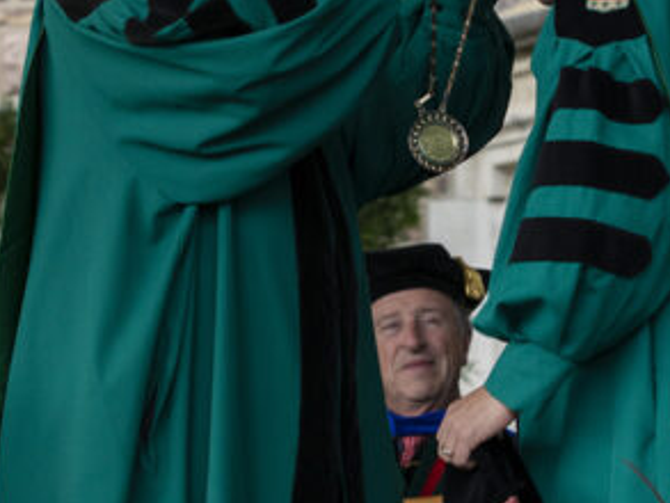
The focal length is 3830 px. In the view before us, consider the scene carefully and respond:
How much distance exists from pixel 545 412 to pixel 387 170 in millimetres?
624

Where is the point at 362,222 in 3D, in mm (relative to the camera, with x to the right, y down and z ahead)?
(92, -95, 12794)

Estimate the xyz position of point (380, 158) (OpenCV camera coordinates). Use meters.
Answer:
(0.07, -0.15, 6.27)

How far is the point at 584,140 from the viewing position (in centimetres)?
566

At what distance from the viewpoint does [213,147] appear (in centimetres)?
541

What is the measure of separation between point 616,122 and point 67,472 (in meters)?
0.98

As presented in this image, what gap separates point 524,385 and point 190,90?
0.71m

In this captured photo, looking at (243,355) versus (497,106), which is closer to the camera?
(243,355)

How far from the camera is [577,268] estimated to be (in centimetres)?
557

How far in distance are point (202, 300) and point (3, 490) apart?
40cm

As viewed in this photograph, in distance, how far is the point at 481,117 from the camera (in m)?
6.44

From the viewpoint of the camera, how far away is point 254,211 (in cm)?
560

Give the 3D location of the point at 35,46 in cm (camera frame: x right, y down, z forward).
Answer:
(-45, -31, 579)

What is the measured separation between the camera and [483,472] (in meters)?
5.80

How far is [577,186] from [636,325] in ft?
0.80

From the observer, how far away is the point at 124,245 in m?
5.48

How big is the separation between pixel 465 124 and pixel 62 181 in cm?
100

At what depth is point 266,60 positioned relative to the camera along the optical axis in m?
5.34

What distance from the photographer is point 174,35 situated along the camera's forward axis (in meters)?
5.39
